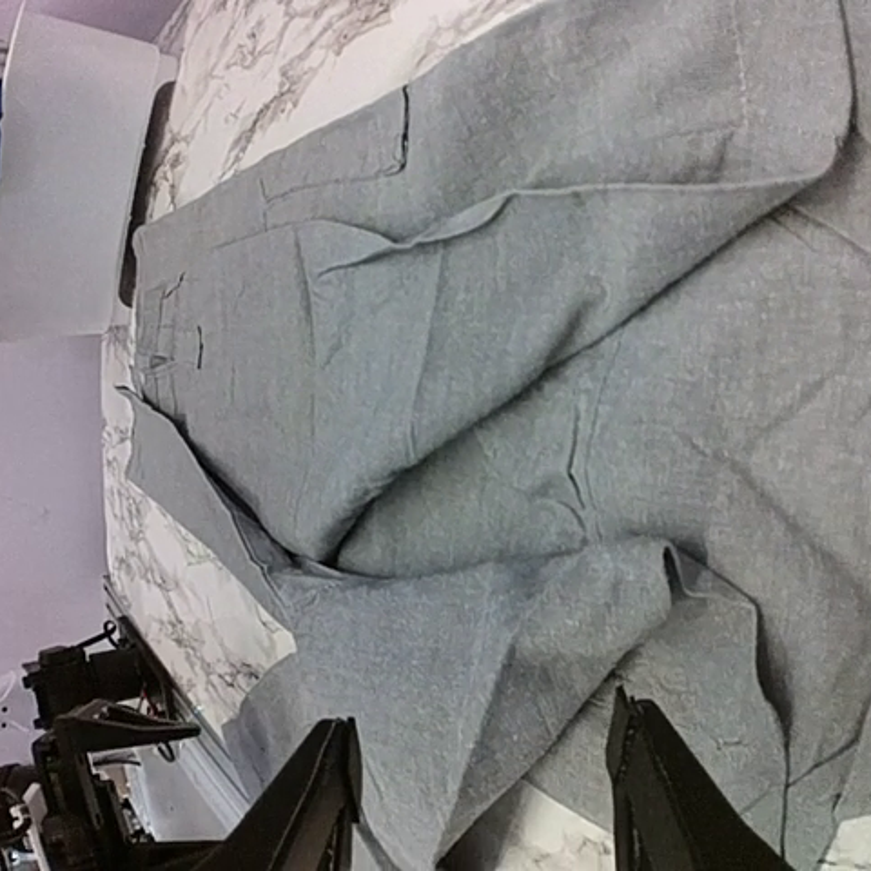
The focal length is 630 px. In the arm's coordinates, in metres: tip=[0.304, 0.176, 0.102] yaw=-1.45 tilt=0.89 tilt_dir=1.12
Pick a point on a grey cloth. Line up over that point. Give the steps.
Grey cloth: pixel (655, 294)
Where the gripper would land: (697, 621)
Error right in the image: about -0.010 m
Error up in the image: about 0.085 m
Image right, in the arm's axes = (cos(yaw), sin(yaw)) = (cos(-1.45), sin(-1.45)) = (0.121, -0.993)
Image up, in the arm's axes = (-sin(yaw), cos(yaw)) = (0.993, 0.121)
Move = error right * image right + error up * image up = -0.010 * (0.121, -0.993) + 0.085 * (0.993, 0.121) = (0.083, 0.020) m
Target = tip + move = (0.304, 0.176) + (0.083, 0.020) = (0.387, 0.196) m
Distance to move = sqrt(0.083^2 + 0.020^2) = 0.085 m
Lined up before moving (within 0.02 m)? 0.085 >= 0.02, so no
